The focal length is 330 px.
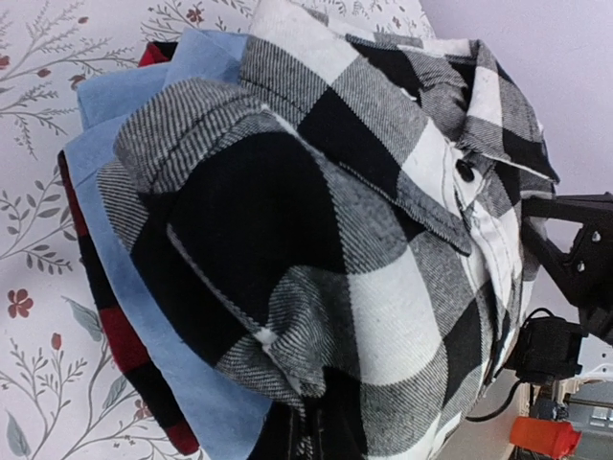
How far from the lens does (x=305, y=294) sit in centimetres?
7.7

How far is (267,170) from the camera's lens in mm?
70

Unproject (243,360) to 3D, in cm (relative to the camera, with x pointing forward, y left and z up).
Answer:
(7.5, 1.5, -3.3)

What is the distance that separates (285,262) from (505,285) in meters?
0.119

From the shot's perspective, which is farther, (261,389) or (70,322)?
(70,322)

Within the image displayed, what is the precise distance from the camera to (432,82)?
14.9cm

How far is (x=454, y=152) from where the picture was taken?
136 millimetres

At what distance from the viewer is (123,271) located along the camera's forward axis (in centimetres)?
12.0

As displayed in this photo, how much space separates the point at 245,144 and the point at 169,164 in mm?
17

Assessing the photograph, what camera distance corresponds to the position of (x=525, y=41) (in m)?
0.346

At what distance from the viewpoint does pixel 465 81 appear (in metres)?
0.160

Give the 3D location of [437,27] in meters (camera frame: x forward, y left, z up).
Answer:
(0.409, -0.205, 0.304)

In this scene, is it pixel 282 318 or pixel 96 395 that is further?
pixel 96 395

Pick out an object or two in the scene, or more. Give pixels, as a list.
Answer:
- cloth (364, 220)

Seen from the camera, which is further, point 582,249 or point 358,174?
point 582,249

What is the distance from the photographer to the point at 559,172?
0.397 metres

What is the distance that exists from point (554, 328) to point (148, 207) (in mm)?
446

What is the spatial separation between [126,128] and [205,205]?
29 mm
